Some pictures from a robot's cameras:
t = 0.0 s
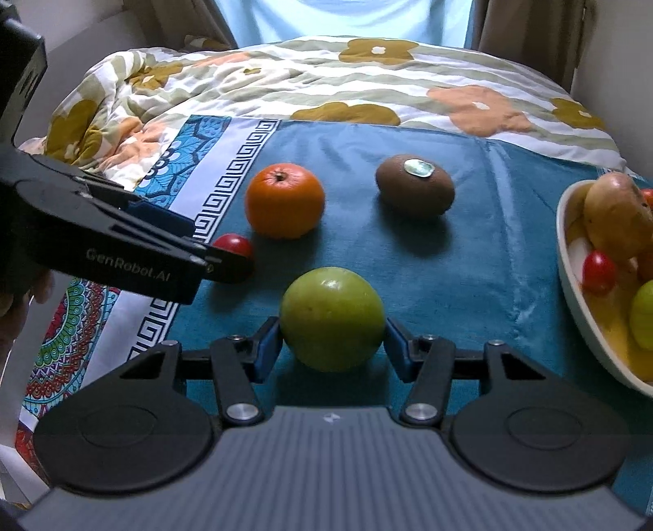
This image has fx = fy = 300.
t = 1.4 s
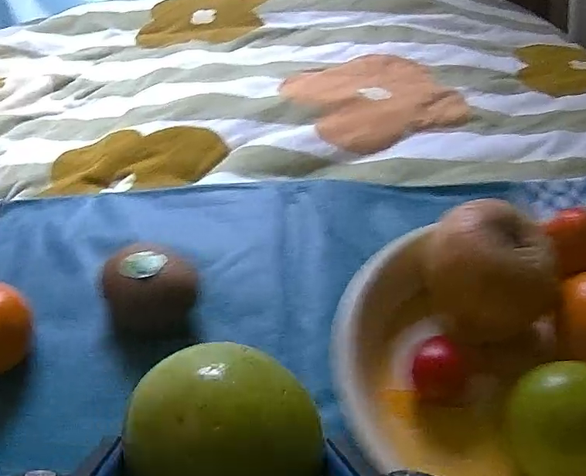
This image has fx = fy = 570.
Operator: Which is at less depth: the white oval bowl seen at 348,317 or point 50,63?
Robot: the white oval bowl seen at 348,317
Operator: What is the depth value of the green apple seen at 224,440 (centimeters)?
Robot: The green apple seen at 224,440 sits about 10.9 centimetres away.
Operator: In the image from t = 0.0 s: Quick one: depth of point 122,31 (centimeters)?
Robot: Point 122,31 sits about 93.3 centimetres away.
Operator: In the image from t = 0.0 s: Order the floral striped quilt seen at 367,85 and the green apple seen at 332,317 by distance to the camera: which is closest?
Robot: The green apple, I think.
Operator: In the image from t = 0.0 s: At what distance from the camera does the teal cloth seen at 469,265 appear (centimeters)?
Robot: Close to 19.9 centimetres.
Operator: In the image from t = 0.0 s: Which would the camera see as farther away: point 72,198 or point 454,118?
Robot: Point 454,118 is farther.
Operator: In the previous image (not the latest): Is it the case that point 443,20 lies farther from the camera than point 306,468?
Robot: yes
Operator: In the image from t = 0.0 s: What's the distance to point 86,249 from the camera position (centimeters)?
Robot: Depth: 8.1 centimetres.
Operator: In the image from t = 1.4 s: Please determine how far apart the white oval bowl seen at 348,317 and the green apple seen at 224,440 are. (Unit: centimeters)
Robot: roughly 16.9 centimetres
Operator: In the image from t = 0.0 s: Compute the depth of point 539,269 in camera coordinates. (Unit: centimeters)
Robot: The camera is 18.9 centimetres from point 539,269.
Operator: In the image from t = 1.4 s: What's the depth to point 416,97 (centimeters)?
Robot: It's about 87.7 centimetres away.
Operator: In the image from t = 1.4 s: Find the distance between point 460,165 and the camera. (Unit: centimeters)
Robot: 75.6 centimetres.
